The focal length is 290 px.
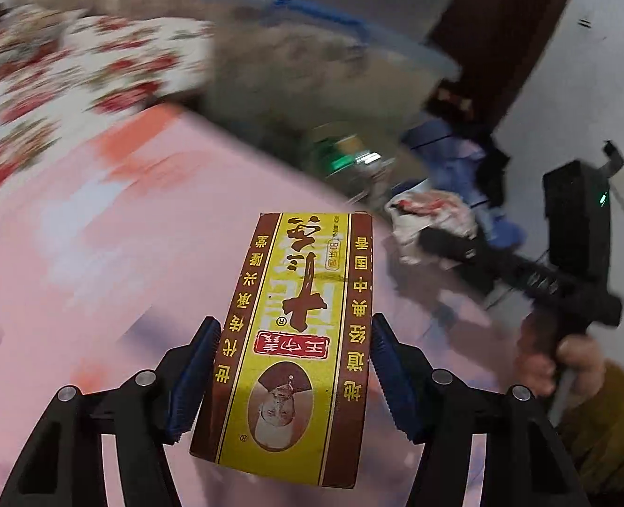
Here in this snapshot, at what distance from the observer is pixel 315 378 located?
0.093 metres

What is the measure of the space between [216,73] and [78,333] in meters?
0.494

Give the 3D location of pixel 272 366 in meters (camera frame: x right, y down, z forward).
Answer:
(-0.013, 0.040, 0.095)

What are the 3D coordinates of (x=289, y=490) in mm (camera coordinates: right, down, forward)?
(-12, 148, 135)

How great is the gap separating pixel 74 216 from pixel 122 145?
122mm

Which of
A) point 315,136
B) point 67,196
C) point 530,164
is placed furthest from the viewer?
point 530,164

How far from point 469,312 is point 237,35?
526 mm

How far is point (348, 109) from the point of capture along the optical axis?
45.1 centimetres

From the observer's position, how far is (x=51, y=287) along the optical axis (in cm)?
16.0

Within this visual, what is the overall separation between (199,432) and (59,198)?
28.6 centimetres

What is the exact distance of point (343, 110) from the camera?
455mm

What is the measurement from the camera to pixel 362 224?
0.137 metres

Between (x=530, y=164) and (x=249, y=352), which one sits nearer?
(x=249, y=352)

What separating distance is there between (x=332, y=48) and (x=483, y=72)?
1029 millimetres

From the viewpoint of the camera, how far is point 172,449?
13.0cm

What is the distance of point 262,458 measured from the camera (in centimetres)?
7.7

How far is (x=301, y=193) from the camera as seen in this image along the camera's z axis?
0.294m

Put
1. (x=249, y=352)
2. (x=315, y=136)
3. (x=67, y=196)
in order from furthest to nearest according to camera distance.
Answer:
(x=315, y=136) > (x=67, y=196) > (x=249, y=352)

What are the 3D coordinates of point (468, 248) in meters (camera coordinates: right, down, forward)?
(0.105, -0.003, 0.173)

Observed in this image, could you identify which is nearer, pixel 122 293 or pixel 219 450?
pixel 219 450

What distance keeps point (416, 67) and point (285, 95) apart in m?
0.232

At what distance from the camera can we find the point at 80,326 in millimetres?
154

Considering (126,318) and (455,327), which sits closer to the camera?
(126,318)
